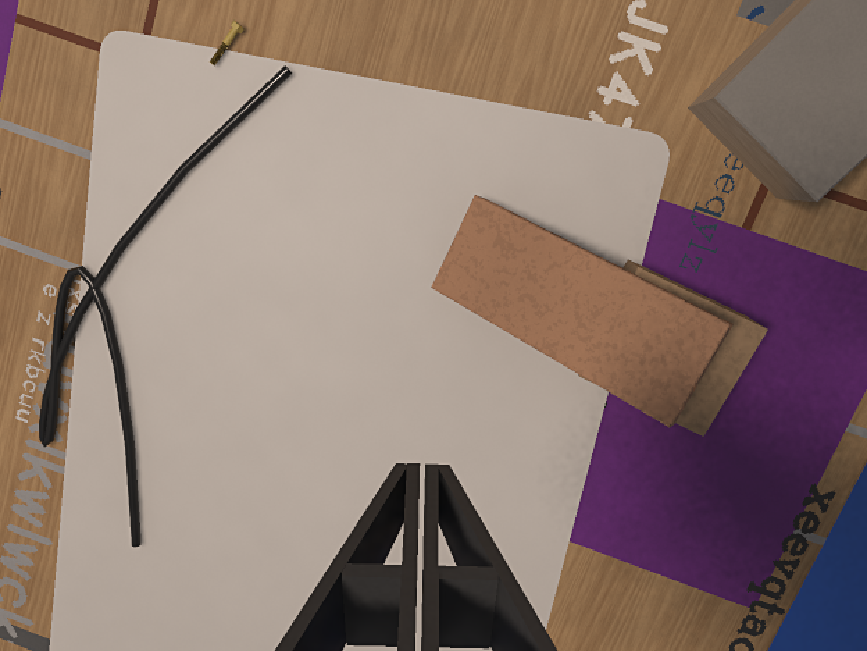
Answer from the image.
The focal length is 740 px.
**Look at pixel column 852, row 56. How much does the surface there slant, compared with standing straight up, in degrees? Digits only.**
90

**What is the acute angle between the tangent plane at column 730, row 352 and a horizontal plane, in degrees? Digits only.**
0

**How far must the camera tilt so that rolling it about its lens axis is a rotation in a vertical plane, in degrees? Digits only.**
77

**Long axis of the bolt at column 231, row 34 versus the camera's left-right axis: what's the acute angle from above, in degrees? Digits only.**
50

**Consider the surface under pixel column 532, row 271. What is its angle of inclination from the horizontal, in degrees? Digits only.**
23

